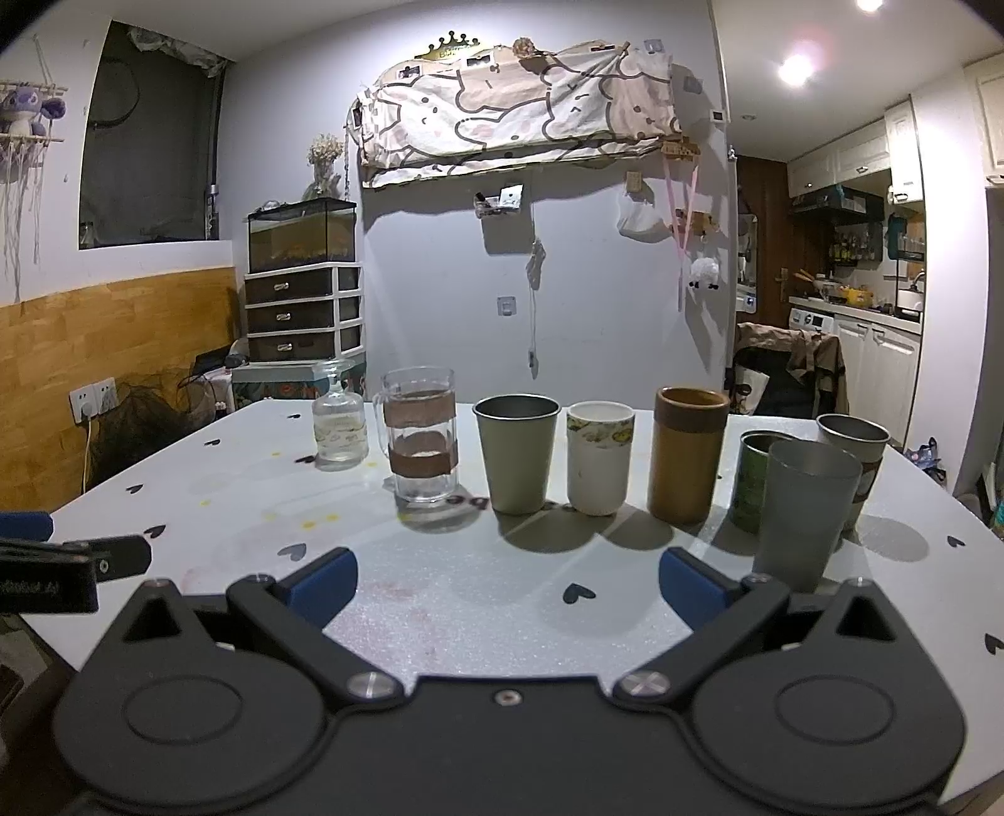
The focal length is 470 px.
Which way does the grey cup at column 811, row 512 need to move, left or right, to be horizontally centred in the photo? Left
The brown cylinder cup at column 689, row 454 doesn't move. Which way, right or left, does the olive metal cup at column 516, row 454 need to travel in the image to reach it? Right
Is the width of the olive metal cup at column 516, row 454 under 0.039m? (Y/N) N
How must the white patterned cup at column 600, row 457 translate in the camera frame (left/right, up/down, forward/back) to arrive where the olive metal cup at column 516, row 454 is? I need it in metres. Left by 0.073m, up by 0.002m, forward by 0.011m
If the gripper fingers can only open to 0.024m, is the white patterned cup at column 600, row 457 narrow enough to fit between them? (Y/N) N
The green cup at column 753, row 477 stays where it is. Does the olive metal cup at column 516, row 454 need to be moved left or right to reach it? Right
